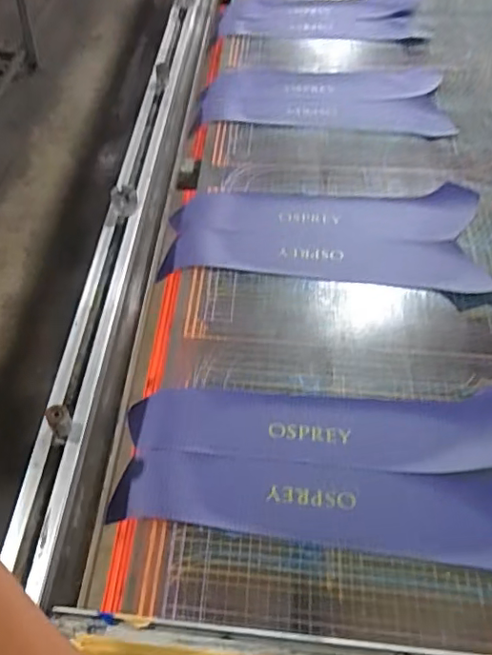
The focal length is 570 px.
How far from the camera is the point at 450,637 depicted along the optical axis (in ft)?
1.658

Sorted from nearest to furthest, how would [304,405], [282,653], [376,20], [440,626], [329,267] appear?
[282,653], [440,626], [304,405], [329,267], [376,20]

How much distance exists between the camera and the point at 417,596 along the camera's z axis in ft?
1.739

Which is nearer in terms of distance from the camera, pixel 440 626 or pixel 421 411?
pixel 440 626

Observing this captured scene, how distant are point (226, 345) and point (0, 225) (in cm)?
181.8

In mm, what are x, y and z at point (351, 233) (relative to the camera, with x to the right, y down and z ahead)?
(149, -129, 904)

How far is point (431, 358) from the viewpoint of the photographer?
2.443 ft

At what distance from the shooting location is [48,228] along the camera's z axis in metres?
2.236

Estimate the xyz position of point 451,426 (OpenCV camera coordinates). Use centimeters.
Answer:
(22.8, 11.7, 66.3)

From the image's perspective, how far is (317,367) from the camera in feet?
2.339

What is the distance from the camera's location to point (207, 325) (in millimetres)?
766

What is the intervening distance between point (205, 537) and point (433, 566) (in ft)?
0.736

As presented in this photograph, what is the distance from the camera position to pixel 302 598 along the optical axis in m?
0.518

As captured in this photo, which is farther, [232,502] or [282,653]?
[232,502]

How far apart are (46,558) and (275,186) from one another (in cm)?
70.6

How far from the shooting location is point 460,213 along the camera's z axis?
94.3cm

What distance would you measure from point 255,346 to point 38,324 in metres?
1.251

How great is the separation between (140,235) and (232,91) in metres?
0.490

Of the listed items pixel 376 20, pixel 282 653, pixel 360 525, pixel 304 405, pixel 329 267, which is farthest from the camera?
pixel 376 20

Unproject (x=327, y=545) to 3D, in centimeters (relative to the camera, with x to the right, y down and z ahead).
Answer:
(8.2, 22.1, 55.8)

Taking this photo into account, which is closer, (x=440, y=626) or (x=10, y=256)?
(x=440, y=626)

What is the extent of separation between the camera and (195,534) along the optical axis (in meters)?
0.554

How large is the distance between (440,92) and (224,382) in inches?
31.73
